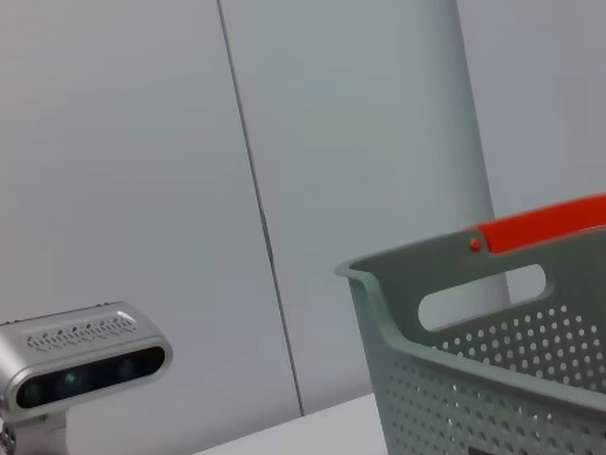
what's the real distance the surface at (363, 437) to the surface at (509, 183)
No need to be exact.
It's about 12 inches.
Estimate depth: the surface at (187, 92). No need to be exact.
That's 32 inches.
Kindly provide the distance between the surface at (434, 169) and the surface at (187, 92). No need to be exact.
It's about 11 inches.
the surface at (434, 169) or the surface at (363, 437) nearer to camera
The surface at (363, 437).
